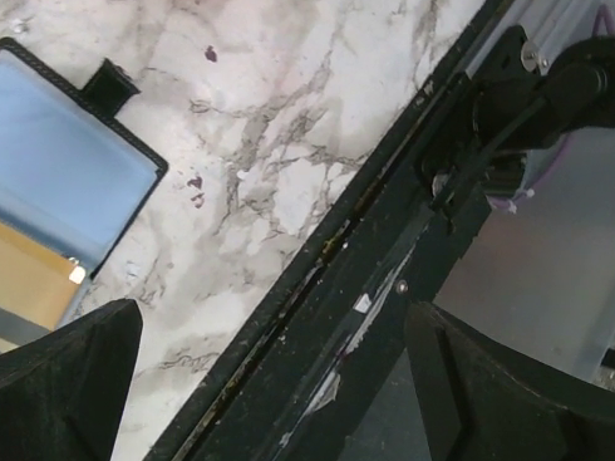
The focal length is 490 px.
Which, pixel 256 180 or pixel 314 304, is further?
pixel 314 304

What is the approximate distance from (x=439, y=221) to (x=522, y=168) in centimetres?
14.1

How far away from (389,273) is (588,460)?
0.368 metres

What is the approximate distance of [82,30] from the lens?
0.855 ft

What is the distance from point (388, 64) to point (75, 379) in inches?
14.11

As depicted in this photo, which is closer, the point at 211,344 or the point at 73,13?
the point at 73,13

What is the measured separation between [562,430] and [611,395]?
22 millimetres

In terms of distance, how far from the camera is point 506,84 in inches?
17.27

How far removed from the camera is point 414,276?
1.454ft

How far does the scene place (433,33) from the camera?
16.89 inches

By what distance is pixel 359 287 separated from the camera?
40.9cm

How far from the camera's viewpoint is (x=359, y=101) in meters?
0.386

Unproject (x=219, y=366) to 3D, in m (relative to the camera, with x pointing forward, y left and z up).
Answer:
(0.333, 0.061, -0.093)

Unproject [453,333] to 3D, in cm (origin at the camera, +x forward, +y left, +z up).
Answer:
(11.3, -3.4, -2.4)

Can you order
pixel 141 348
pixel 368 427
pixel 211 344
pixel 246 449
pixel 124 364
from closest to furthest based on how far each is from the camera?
pixel 124 364, pixel 141 348, pixel 211 344, pixel 246 449, pixel 368 427

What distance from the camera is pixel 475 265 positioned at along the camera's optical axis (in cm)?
49.8

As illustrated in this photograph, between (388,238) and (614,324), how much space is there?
0.514 m

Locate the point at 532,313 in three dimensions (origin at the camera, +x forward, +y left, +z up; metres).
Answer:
(0.580, -0.265, -0.098)

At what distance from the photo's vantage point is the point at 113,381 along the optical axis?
0.411ft

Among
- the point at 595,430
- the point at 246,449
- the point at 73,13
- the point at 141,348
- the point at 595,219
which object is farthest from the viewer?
the point at 595,219

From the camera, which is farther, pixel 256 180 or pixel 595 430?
pixel 256 180

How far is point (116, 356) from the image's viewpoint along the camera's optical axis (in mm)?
127

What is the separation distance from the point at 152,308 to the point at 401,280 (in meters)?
0.221
